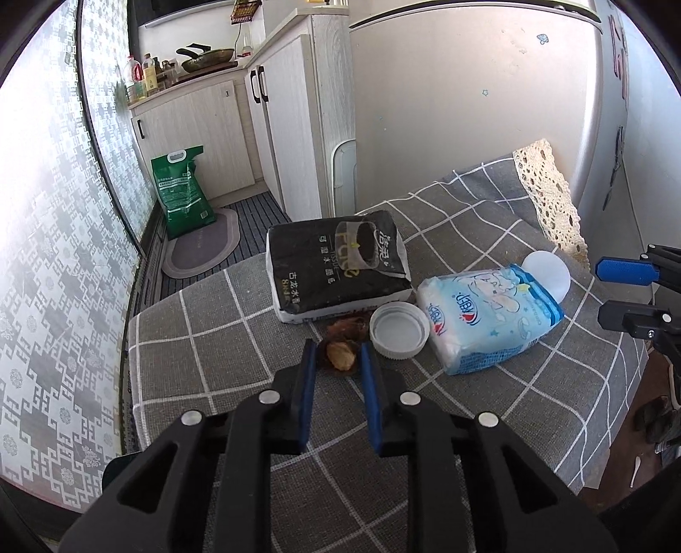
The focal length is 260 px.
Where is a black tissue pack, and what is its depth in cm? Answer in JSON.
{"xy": [336, 268], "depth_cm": 13.5}
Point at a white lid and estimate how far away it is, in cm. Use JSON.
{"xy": [399, 332], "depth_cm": 12.5}
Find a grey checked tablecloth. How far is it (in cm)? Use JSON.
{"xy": [221, 340], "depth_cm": 12.7}
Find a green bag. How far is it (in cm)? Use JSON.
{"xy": [183, 192], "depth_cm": 102.4}
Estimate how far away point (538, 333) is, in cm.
10.0
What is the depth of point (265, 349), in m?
0.129
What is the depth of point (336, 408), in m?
0.107
